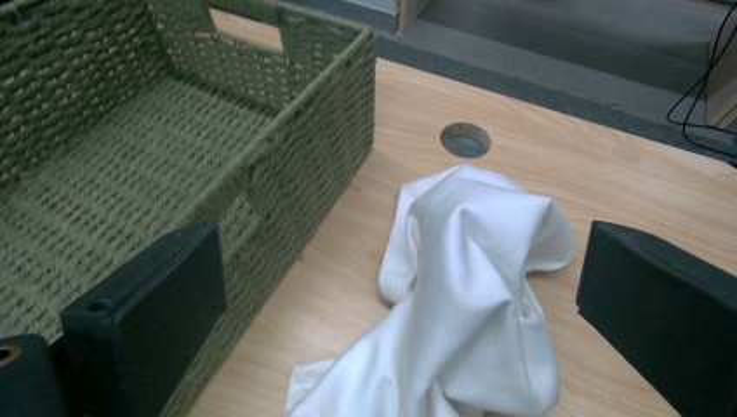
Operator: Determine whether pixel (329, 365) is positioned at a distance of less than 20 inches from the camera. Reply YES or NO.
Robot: YES
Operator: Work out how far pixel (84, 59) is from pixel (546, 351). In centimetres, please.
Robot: 43.3 centimetres
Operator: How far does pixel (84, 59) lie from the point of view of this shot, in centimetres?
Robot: 33.7 centimetres
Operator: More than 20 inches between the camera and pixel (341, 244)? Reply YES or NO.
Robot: NO
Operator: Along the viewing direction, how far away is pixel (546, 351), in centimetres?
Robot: 20.6 centimetres
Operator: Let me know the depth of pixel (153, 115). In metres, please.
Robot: 0.379 metres
